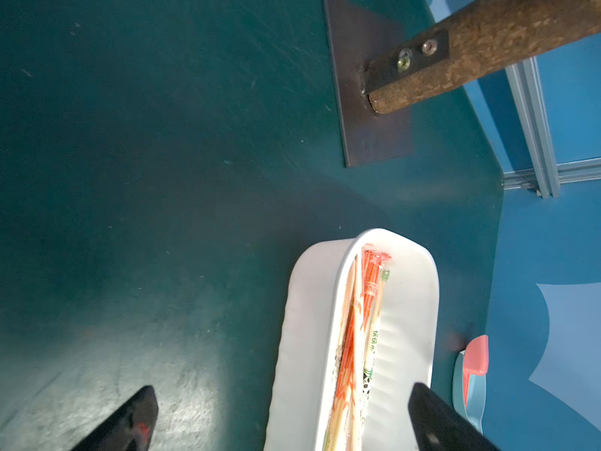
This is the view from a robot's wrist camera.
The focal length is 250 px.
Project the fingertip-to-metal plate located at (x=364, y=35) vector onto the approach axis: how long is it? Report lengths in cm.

25.1 cm

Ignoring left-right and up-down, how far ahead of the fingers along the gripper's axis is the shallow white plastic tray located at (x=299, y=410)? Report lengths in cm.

3.4 cm

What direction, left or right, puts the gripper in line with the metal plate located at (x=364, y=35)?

right

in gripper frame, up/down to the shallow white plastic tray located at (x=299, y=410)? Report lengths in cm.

down 7.8 cm

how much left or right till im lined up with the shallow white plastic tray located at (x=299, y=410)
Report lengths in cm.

right 1.0 cm

